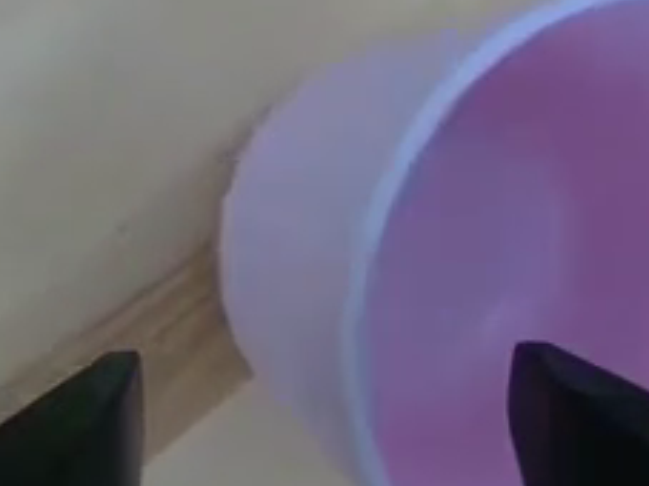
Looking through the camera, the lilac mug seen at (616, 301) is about 19.0 centimeters away.
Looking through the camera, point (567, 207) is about 19.8 centimeters away.
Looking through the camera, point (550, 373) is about 9.9 centimeters away.
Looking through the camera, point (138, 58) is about 18.3 centimeters away.
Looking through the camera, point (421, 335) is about 20.5 centimeters away.
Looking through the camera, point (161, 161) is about 18.7 centimeters away.
